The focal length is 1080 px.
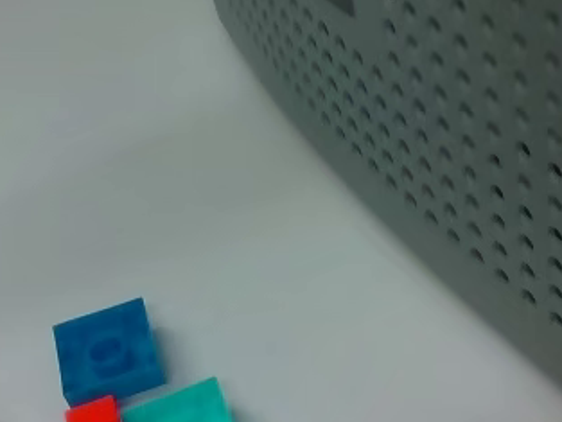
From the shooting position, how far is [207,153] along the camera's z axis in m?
0.42

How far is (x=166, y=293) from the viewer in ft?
1.23

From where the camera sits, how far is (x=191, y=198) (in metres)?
0.41

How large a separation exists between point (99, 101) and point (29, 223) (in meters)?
0.07

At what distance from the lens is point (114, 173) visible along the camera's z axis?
427mm

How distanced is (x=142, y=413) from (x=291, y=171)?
4.70 inches

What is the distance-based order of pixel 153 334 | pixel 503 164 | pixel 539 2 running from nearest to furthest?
pixel 539 2 < pixel 503 164 < pixel 153 334

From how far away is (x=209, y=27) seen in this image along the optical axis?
0.49 metres

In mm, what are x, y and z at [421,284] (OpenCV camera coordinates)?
(45, 24, 355)

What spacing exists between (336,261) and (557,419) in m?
0.09

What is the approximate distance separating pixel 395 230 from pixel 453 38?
108 millimetres

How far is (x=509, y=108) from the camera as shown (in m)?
0.26

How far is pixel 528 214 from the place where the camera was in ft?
0.90

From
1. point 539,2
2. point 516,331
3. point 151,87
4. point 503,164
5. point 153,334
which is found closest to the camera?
point 539,2

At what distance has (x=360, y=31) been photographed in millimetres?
307

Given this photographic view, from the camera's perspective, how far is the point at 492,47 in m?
0.25

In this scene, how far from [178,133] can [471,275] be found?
158 mm

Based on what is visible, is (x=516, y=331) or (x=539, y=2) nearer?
(x=539, y=2)

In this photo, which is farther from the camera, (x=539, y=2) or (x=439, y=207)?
(x=439, y=207)

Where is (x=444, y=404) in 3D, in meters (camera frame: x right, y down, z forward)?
(0.047, 0.056, 0.321)

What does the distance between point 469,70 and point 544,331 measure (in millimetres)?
78

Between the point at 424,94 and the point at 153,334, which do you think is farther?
the point at 153,334

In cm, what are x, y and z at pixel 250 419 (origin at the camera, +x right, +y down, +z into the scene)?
(-0.9, 6.3, 33.0)
